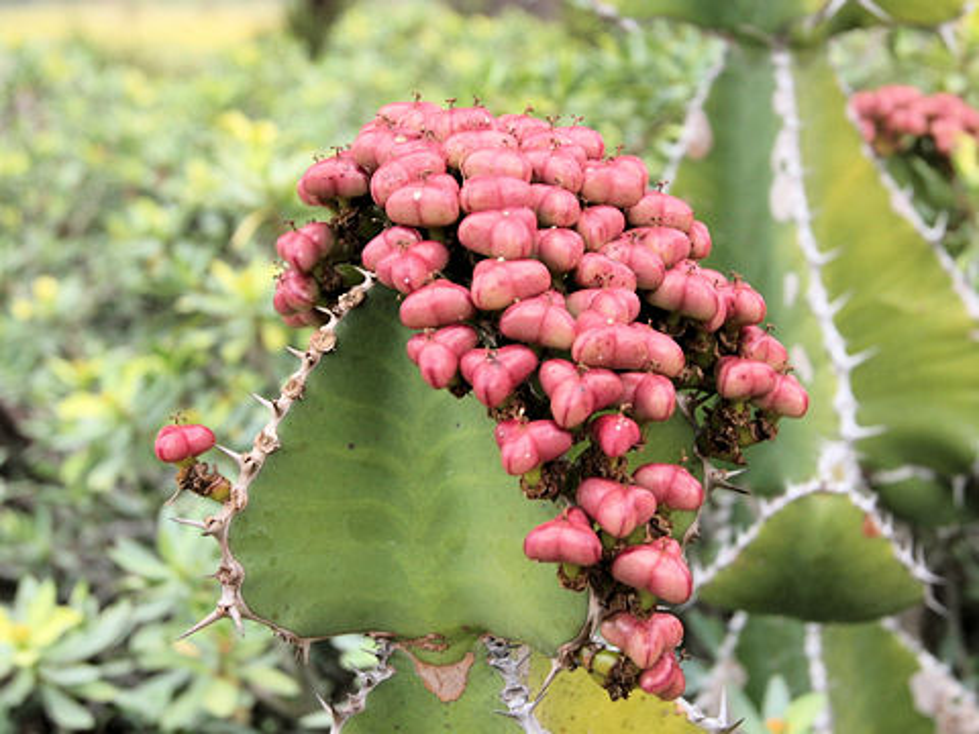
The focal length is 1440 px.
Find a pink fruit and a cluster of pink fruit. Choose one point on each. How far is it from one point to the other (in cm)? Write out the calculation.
Pink fruit: pixel (629, 349), depth ≈ 22.3 cm
Cluster of pink fruit: pixel (553, 327), depth ≈ 22.6 cm
Difference in the image plane ≈ 1.2 cm
Depth difference = 22.6 − 22.3 = 0.3 cm
Straight-line distance = √(difference in the image plane² + depth difference²) = √(1.2² + 0.3²) = 1.2 cm
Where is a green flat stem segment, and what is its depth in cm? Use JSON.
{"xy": [394, 508], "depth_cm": 26.3}
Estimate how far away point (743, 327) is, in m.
0.257
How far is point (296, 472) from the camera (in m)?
0.257
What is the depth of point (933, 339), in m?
0.376
